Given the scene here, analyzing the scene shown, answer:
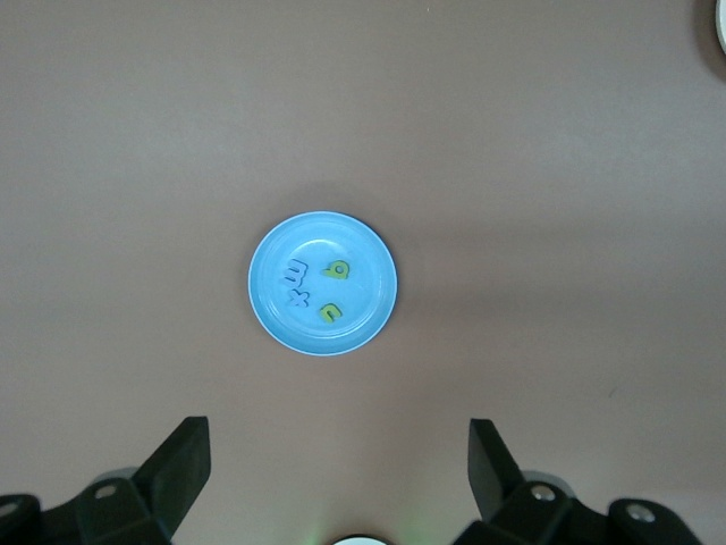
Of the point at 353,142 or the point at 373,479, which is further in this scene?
the point at 373,479

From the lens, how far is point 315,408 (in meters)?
0.656

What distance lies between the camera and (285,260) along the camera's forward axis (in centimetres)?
60.2

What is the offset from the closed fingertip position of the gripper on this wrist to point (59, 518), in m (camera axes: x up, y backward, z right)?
(0.006, 0.062, -0.062)

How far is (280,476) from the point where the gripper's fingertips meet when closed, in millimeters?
584

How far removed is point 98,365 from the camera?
2.081 feet

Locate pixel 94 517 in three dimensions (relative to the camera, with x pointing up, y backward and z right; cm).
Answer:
(-5.2, -9.5, -6.0)

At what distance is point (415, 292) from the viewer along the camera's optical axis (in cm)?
62.2

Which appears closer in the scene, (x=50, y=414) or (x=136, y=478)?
(x=136, y=478)

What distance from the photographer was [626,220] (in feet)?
1.994

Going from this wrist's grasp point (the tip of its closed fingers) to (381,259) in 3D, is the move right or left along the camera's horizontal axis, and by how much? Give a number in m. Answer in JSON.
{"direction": "right", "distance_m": 0.031}

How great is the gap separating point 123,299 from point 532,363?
59.7cm

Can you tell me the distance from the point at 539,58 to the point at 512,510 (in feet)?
1.970

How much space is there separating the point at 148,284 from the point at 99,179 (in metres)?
0.151

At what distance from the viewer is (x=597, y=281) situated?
625 mm

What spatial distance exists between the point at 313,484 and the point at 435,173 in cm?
50.3

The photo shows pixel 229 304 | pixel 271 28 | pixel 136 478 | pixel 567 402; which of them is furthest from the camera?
pixel 567 402

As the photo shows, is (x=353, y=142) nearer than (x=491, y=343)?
Yes

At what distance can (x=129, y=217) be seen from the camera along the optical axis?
0.591 m

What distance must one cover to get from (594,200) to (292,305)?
0.443 metres

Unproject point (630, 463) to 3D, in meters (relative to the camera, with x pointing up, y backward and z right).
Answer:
(-0.293, -0.686, 0.415)

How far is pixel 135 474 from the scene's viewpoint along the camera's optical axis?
11.5 centimetres

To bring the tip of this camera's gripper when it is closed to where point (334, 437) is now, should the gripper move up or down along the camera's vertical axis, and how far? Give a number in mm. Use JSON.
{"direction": "down", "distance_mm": 181}

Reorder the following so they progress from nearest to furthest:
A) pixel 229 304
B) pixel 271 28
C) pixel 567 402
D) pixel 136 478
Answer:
pixel 136 478
pixel 271 28
pixel 229 304
pixel 567 402

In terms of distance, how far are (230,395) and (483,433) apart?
0.578 metres

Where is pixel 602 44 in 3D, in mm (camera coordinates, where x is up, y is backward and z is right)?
(299, -560, 304)

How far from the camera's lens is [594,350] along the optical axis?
2.122ft
